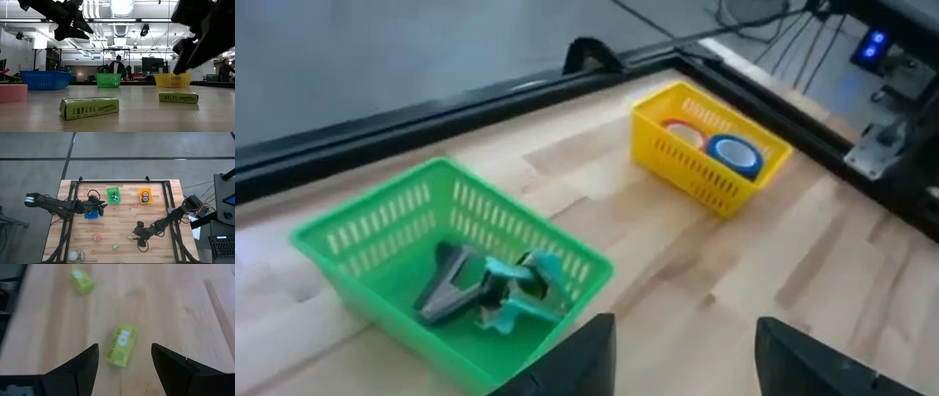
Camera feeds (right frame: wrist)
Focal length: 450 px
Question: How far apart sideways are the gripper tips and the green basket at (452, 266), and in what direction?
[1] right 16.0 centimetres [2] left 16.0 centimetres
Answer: [2]

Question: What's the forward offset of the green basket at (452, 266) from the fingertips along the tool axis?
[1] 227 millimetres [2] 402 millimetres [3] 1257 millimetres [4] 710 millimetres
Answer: [1]

